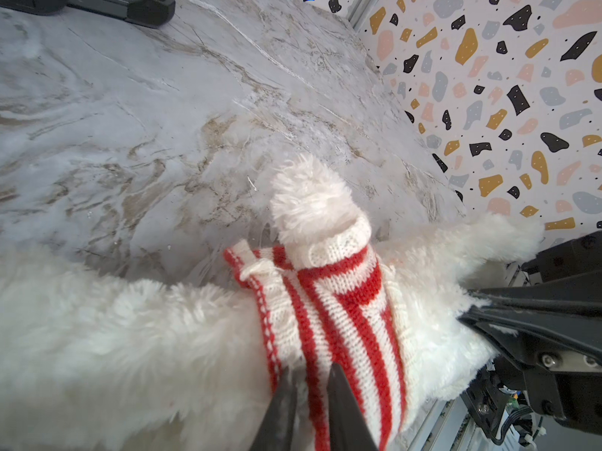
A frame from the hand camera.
The camera depth at the point at [489, 283] is 6 inches.
The extra depth of the point at [491, 89] over the point at [359, 242] is 18 inches.
The estimated depth of the point at [450, 212] from the camera is 20 inches.
